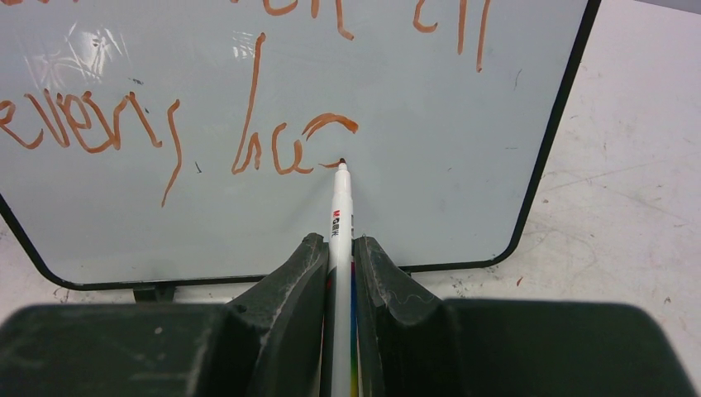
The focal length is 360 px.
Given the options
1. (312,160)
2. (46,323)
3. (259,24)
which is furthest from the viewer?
(312,160)

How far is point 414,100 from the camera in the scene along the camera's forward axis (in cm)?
16.6

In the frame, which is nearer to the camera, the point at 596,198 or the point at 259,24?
the point at 259,24

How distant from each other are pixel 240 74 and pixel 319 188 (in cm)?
6.8

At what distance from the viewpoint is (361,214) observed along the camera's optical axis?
20.2 cm

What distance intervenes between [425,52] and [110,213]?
18.4 cm

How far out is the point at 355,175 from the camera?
0.615 ft

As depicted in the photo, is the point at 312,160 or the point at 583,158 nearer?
the point at 312,160

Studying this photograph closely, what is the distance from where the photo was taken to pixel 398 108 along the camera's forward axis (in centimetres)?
16.8

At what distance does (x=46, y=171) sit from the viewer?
0.18 m

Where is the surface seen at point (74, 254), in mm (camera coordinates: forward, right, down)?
(209, -161, 33)

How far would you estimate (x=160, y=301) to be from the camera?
0.744 feet

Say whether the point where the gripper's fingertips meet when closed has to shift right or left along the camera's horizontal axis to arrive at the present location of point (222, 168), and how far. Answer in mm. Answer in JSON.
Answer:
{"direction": "left", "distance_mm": 61}

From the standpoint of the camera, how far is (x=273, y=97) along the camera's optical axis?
16.3cm

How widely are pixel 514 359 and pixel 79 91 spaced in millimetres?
196

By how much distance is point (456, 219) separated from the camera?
0.681 feet

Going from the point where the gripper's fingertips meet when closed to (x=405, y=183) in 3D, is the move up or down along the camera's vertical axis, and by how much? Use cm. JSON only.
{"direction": "up", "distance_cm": 2.6}

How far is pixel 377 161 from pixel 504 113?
2.56 inches

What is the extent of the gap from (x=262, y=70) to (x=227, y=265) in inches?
4.83

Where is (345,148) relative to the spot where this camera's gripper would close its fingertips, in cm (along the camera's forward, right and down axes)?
(2.9, 0.2, -4.3)

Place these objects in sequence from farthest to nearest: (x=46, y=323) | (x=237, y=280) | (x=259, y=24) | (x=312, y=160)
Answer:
(x=237, y=280)
(x=312, y=160)
(x=259, y=24)
(x=46, y=323)

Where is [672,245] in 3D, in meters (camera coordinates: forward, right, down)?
(0.281, 0.257, 0.038)

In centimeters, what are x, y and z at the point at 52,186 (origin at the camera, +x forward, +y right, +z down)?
(18.4, -15.4, -0.6)

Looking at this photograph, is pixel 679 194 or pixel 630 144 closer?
pixel 679 194

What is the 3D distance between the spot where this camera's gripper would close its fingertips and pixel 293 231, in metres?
0.07

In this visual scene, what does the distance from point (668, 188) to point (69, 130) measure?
0.44 metres

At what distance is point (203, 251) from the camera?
21.4 centimetres
